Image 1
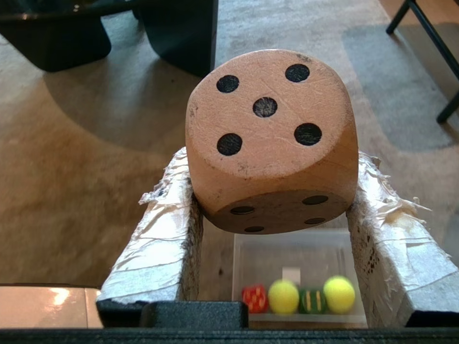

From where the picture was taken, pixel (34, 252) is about 75.6 centimeters away.
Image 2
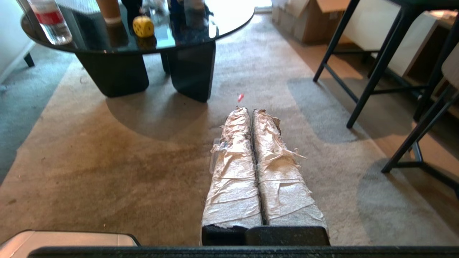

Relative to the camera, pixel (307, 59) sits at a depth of 158.2 centimeters.
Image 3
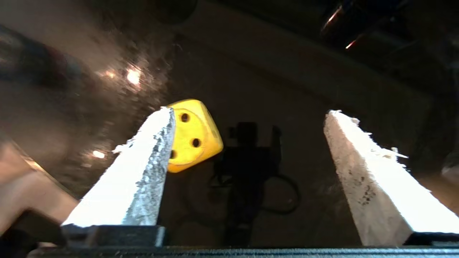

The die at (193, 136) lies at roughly 19.2 centimeters from the camera.
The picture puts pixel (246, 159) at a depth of 23.2 centimeters.
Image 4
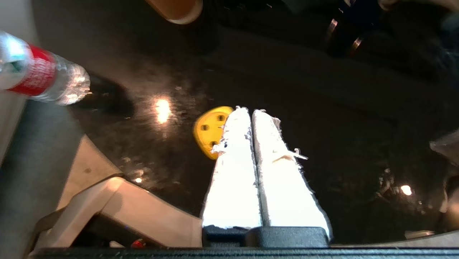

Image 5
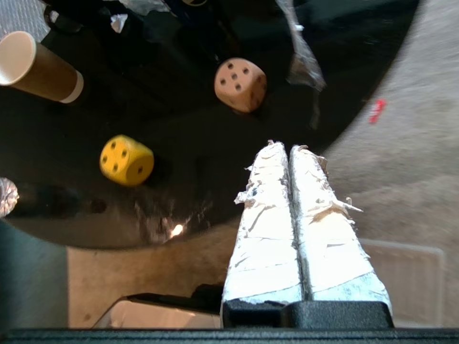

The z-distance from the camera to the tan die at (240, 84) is 38.8 centimeters.
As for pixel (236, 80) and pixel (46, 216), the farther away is pixel (46, 216).
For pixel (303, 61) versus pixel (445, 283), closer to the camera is pixel (303, 61).
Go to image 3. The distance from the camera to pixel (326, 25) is 23.5 centimeters.
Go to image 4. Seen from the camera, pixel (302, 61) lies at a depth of 31.2 centimeters.
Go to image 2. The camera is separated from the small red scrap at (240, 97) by 126.1 centimeters.
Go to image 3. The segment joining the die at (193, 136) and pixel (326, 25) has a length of 17.6 centimeters.
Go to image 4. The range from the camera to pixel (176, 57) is 34.7 centimeters.
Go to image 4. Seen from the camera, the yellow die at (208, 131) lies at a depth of 27.0 centimeters.
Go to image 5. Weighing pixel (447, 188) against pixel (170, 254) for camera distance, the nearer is pixel (447, 188).
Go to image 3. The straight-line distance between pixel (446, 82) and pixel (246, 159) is 21.0 centimeters.
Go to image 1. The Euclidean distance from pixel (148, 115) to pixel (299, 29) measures 61.9 centimeters.
